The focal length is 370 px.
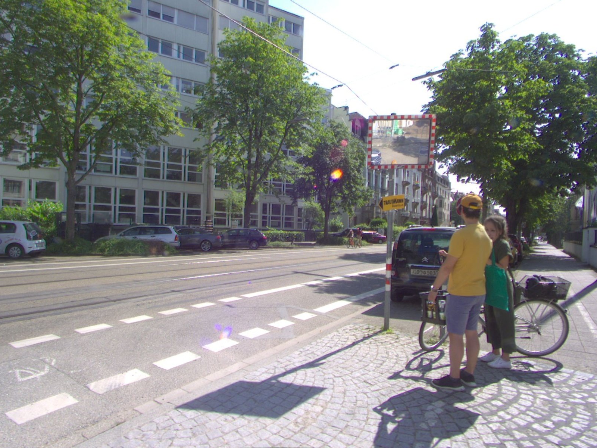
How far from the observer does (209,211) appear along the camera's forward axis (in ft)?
122

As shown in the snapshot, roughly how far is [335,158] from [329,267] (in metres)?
22.3

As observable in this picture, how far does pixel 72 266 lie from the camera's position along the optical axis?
40.6ft

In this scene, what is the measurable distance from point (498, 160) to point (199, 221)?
24117mm

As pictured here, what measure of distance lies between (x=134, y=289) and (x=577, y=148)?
32.5m

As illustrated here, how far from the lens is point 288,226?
45.1 meters

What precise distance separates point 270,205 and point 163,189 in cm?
1426

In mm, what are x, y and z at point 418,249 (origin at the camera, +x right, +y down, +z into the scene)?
(2410, 489, 7503)

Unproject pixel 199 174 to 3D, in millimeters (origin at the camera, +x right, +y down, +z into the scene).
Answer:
(-8934, -4270, 32484)

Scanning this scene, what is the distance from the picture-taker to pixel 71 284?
8.36 m

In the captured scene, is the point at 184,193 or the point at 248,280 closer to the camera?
the point at 248,280

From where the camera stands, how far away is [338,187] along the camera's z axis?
39.7m

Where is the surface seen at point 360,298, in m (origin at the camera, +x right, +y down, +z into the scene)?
(1.45, 1.67, 8.59)

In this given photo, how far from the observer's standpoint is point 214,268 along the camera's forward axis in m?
12.5

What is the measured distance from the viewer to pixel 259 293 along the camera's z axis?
27.0 ft

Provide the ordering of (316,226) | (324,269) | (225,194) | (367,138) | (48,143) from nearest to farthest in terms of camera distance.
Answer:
1. (367,138)
2. (324,269)
3. (48,143)
4. (225,194)
5. (316,226)

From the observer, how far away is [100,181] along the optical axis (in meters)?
28.1

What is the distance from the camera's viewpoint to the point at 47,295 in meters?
7.10

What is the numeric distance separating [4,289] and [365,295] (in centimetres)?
807

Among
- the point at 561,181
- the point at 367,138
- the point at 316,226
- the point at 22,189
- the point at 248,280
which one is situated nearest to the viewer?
the point at 367,138

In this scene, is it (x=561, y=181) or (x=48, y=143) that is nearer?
(x=48, y=143)

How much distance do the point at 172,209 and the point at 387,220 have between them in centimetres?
4283

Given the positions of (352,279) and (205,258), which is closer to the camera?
(352,279)
